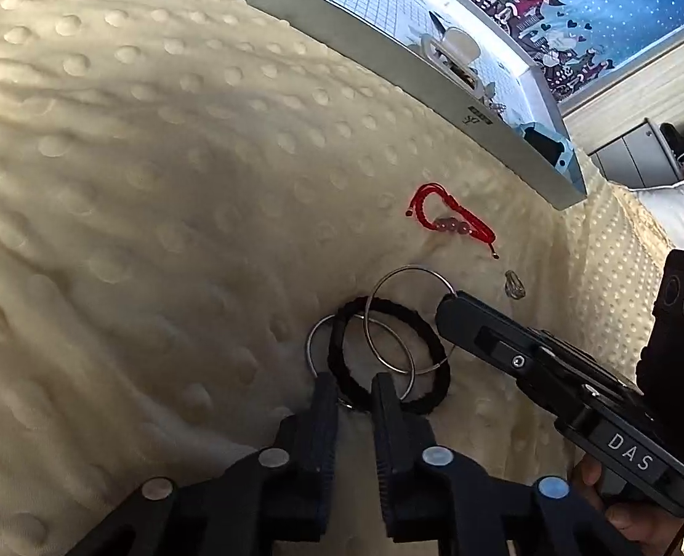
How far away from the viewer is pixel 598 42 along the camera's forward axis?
2.435ft

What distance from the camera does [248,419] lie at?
0.098 m

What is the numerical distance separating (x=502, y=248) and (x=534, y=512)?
0.688 ft

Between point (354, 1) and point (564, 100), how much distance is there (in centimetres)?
112.2

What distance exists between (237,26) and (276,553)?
218 mm

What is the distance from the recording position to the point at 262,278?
122 mm

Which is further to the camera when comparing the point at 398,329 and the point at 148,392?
the point at 398,329

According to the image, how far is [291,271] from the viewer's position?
0.134 metres

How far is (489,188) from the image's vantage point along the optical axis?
25.7 centimetres

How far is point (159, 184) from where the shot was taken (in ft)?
0.337

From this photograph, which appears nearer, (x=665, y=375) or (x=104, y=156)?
(x=104, y=156)

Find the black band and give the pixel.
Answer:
(423, 402)

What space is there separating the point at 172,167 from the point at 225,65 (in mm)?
69

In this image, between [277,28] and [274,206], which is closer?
[274,206]

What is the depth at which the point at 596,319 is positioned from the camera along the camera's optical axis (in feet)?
1.022

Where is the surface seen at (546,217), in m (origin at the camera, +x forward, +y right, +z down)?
(0.309, 0.187, -0.057)

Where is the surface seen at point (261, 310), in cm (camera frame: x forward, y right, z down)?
(11.8, -2.6, 1.0)

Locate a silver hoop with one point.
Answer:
(408, 322)

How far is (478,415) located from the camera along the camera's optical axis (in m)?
0.158
